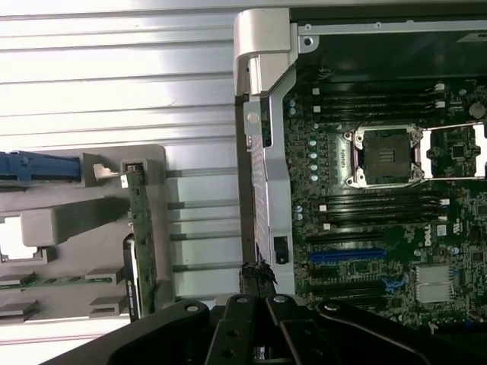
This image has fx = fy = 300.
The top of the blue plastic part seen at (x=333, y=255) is 0.03 m above the tabletop.
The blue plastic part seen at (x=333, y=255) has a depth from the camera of 0.35 m.
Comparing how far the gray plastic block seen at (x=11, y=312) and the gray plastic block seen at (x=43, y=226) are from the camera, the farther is the gray plastic block seen at (x=11, y=312).
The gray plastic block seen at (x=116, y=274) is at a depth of 0.35 m.
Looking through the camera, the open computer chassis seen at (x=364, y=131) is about 0.36 m away.
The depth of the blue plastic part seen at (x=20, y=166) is 0.24 m.
